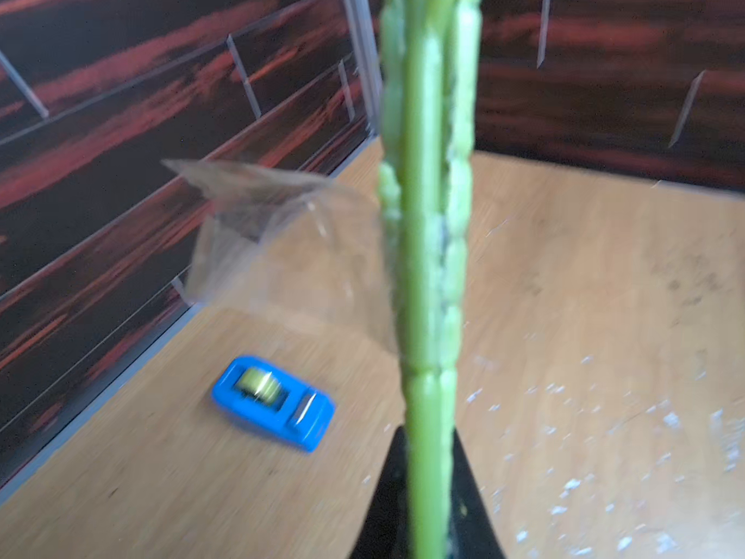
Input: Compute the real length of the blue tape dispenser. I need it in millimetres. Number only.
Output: 122
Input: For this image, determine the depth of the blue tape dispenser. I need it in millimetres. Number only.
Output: 365
